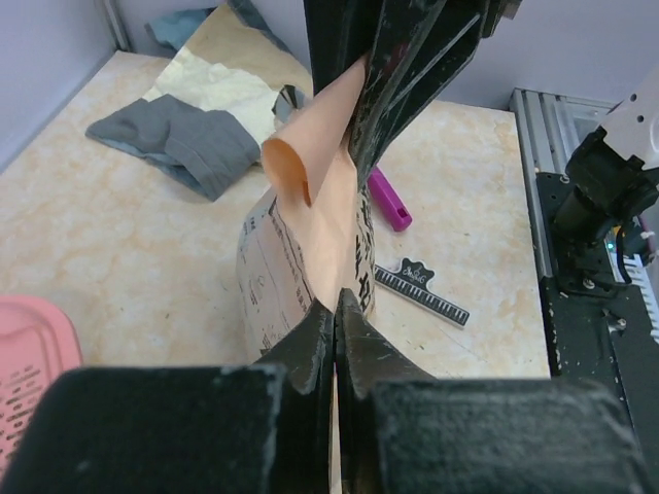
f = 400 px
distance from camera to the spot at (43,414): 3 centimeters.
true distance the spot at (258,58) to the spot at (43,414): 68 centimeters.
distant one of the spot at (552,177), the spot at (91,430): The spot at (552,177).
